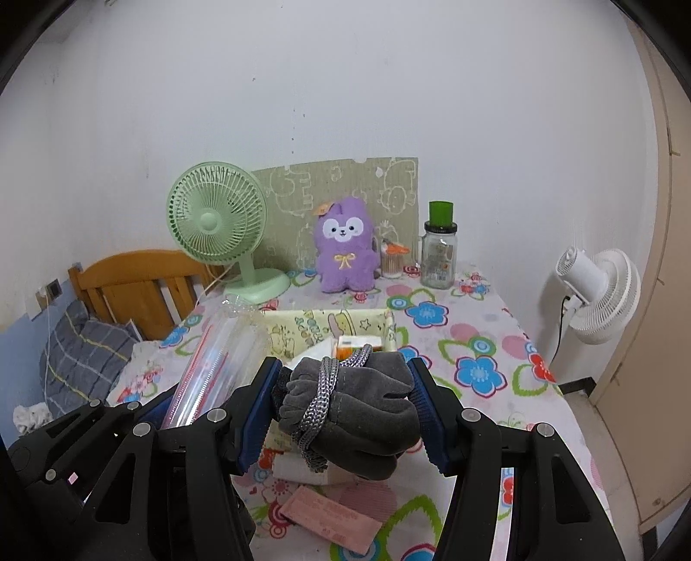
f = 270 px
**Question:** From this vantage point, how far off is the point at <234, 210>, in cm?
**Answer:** Roughly 44.4cm.

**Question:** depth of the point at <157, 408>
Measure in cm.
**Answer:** Roughly 9.4cm.

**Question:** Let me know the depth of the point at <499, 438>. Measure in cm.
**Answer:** Roughly 6.1cm.

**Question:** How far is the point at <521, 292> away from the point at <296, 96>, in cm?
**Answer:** Roughly 84.5cm.

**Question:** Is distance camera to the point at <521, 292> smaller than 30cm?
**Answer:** No.

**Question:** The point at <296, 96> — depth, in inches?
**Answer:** Roughly 19.9in.

